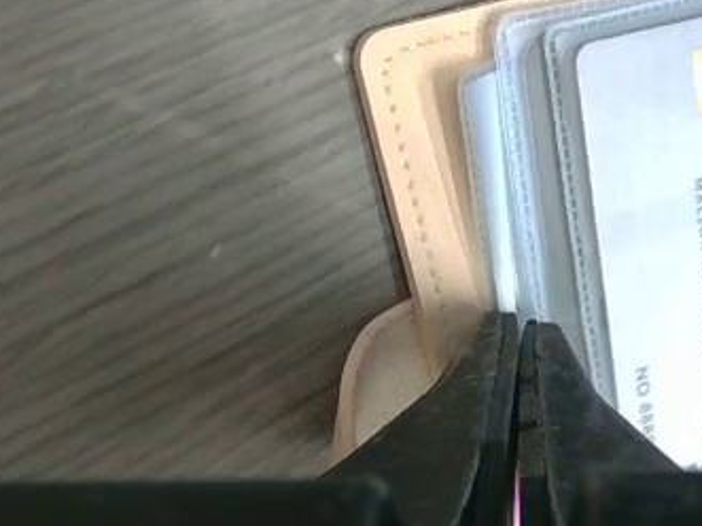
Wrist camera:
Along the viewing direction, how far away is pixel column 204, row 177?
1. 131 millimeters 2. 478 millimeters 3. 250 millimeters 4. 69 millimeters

1

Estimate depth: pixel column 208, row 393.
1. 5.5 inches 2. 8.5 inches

1

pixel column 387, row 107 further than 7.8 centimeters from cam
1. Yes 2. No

1

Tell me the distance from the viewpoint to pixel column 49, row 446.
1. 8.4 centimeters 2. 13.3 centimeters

2

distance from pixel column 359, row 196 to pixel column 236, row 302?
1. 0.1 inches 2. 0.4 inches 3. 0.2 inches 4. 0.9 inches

4

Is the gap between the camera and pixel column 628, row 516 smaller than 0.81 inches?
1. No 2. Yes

1

